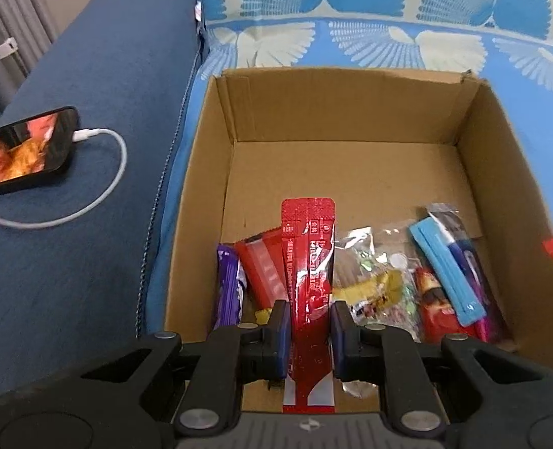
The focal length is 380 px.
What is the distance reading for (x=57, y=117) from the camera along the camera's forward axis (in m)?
0.279

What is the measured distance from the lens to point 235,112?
38.5cm

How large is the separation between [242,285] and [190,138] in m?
0.232

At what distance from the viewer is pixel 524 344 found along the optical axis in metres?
0.258

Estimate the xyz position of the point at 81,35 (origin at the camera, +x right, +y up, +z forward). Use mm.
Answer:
(-247, 230, 379)

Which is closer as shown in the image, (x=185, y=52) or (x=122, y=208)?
(x=122, y=208)

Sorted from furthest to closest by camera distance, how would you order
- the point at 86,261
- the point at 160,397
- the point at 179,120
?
1. the point at 179,120
2. the point at 86,261
3. the point at 160,397

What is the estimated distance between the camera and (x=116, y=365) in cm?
8.1

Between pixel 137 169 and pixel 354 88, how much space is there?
0.734 ft

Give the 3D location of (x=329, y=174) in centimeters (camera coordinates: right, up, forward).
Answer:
(5.6, 5.3, 39.6)

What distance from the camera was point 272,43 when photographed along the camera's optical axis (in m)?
0.565

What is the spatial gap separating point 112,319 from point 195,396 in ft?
0.811

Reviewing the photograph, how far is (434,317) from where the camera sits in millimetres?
292

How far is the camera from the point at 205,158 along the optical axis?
322mm

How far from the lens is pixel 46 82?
33.1cm

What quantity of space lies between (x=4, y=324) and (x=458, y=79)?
448 millimetres

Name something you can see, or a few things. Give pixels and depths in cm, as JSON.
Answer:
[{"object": "red wrapper", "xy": [262, 272], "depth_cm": 31.8}, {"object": "cardboard box", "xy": [348, 107], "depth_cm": 37.5}, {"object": "light blue stick", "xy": [444, 269], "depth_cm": 30.9}, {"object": "long red sachet", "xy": [307, 285], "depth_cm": 14.8}, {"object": "phone", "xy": [11, 155], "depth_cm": 25.9}, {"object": "purple bar", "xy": [229, 285], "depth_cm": 31.1}]

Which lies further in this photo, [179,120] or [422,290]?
[179,120]
